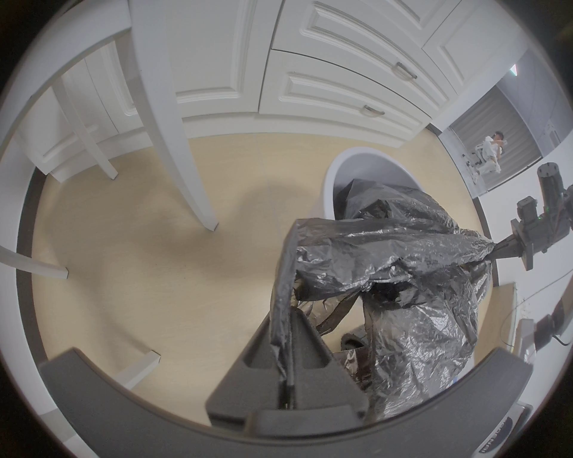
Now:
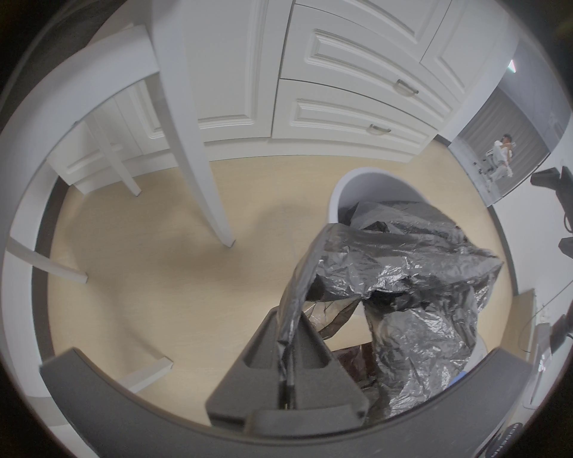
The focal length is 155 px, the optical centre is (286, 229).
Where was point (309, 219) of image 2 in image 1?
[297, 200]
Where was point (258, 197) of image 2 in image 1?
[242, 177]
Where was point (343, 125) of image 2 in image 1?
[336, 103]
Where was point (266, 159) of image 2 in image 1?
[252, 136]
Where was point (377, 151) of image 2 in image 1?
[369, 134]
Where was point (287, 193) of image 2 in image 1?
[274, 173]
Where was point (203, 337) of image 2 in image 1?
[189, 327]
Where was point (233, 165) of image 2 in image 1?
[216, 142]
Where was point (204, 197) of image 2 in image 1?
[181, 176]
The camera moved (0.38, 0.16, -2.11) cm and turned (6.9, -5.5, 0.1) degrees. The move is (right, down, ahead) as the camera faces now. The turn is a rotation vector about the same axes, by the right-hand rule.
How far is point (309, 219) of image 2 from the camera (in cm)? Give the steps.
Same point in image 1: (297, 200)
Lens distortion: small
Without the rotation = (297, 200) rotated by (-6.9, 5.5, -0.1) degrees = (312, 219)
Parallax in x = 312 - 309 = 3 px, too small to triangulate
Depth by eye ~ 43.6 cm
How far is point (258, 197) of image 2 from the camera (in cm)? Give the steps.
Same point in image 1: (242, 177)
Lens distortion: small
Without the rotation = (242, 177) rotated by (-6.9, 5.5, -0.1) degrees = (259, 198)
Parallax in x = 259 - 258 = 1 px, too small to triangulate
Depth by eye ~ 43.8 cm
